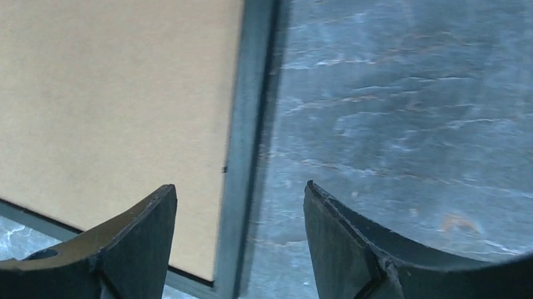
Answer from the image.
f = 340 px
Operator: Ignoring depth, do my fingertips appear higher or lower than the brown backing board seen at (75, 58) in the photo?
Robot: Lower.
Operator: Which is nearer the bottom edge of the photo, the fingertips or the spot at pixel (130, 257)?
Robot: The spot at pixel (130, 257).
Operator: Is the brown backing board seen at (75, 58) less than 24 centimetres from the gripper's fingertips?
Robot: Yes.
